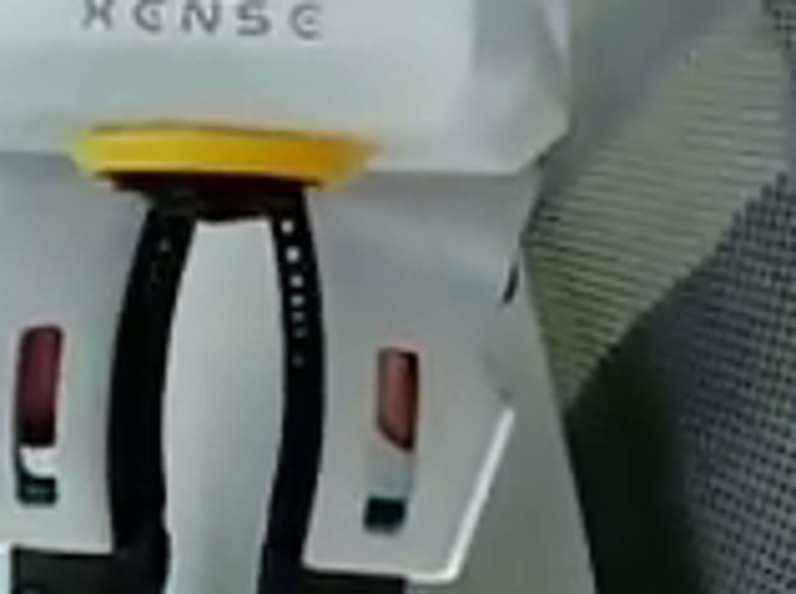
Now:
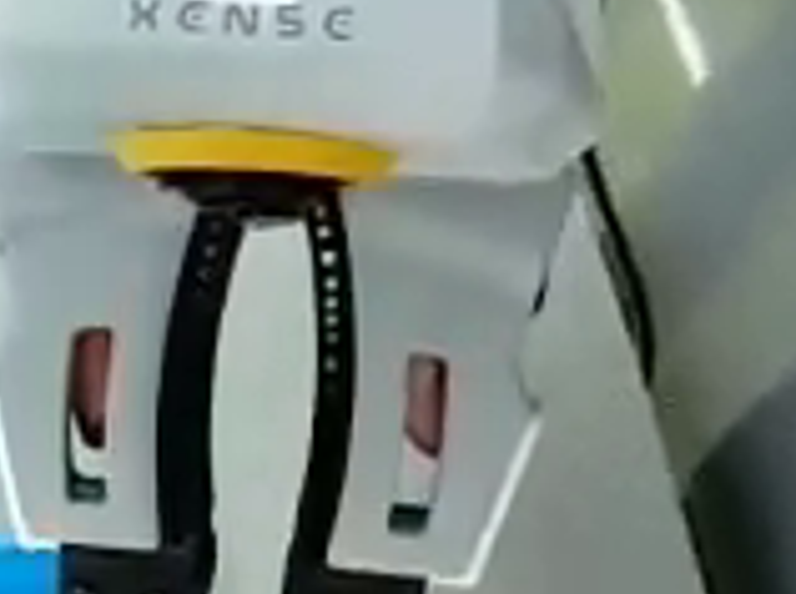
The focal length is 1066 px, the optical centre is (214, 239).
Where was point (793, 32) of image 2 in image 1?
out of view
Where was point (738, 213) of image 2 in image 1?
[649, 70]
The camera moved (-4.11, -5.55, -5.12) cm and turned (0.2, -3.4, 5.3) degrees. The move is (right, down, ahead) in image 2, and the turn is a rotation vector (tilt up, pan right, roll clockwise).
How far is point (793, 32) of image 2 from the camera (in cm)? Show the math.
In image 1: out of view, so can't triangulate
Depth ≈ 31.9 cm
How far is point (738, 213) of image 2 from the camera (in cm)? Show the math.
In image 1: (649, 70)
Lens distortion: too large to triangulate
Depth ≈ 35.3 cm
